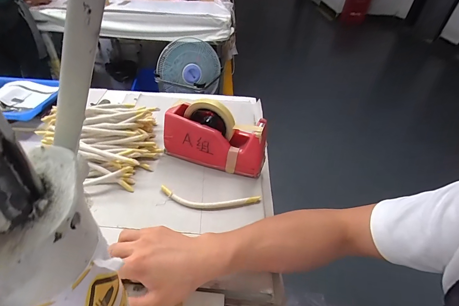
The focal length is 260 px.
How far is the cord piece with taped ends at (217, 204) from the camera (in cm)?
46.0
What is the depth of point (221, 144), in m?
0.482
